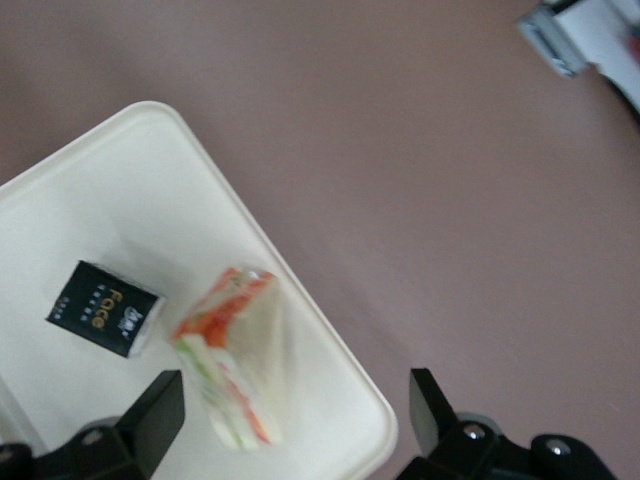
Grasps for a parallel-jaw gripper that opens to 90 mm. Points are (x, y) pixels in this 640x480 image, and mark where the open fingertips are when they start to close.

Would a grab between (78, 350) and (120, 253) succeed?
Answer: Yes

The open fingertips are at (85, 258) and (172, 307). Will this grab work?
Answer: Yes

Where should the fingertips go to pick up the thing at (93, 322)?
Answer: [[92, 348], [135, 266]]

